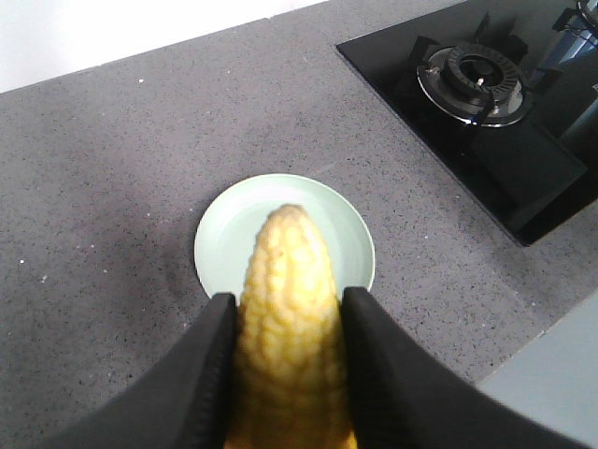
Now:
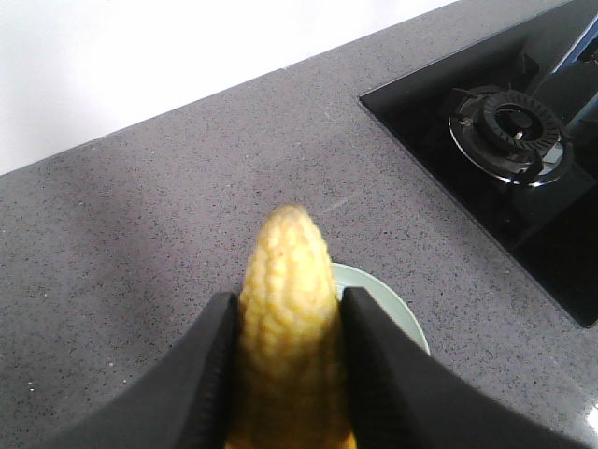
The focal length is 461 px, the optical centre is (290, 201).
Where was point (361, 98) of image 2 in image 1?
[337, 46]
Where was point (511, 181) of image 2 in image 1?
[471, 121]
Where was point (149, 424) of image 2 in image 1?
on the gripper
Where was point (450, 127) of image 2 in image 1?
[418, 74]
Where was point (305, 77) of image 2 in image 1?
[287, 26]
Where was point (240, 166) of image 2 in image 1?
[221, 97]
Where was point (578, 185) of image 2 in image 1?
[534, 130]
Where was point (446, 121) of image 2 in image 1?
[414, 69]
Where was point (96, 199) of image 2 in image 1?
[88, 116]
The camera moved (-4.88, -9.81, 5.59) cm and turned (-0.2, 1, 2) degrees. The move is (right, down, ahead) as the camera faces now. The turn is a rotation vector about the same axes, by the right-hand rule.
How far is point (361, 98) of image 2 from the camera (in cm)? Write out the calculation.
Match in image 1: (337, 46)
Lens distortion: small
With the camera's turn undone = (337, 46) rotated by (0.2, -1, -2) degrees = (323, 43)
Shift in y = 43 - 98 = -55 px
Pixels from centre = 43 - 201 = -158 px
Depth = (focal length * move down - pixels from centre * move ahead) / shift = (461 * (-9.81) - (-158) * 5.59) / (-55) = (-4522.41 - (-883.22)) / (-55) = -3639.19 / (-55) = 66.2 cm
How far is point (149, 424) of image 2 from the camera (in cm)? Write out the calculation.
Match in image 1: it moves with the camera, so can't triangulate
Depth by eye: about 6.4 cm
